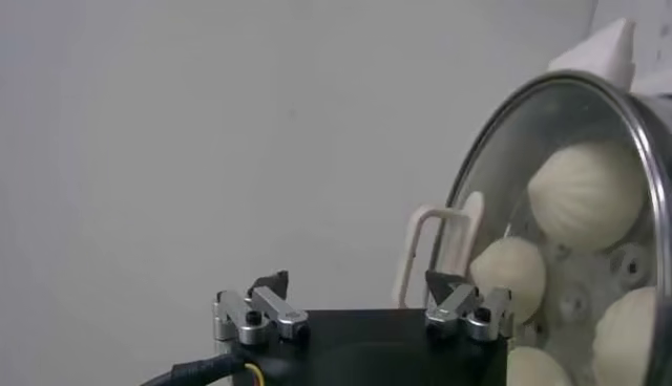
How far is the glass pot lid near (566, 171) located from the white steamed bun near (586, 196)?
0.021 m
